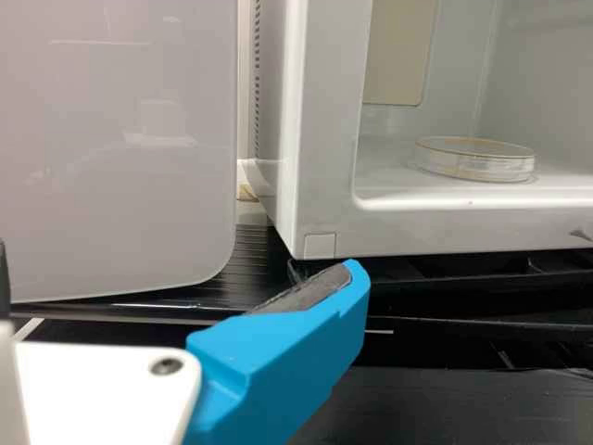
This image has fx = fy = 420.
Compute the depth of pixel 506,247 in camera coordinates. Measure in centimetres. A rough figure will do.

27 cm.

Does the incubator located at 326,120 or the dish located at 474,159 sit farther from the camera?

The dish.

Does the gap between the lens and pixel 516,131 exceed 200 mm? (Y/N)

Y.

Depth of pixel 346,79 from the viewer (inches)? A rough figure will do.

8 in.

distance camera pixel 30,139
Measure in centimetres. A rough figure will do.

21 cm.

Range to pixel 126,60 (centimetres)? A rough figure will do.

21 cm.

